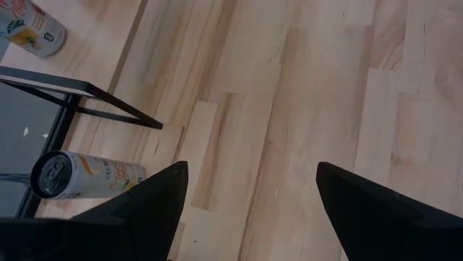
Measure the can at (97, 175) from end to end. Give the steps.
Physical size ≈ 15.5 cm
Edge pixels: (30, 175), (145, 175)
Size in pixels = 145 - 30 = 115 px
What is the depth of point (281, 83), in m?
0.400
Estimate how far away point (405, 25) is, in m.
0.381
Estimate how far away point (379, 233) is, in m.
0.068
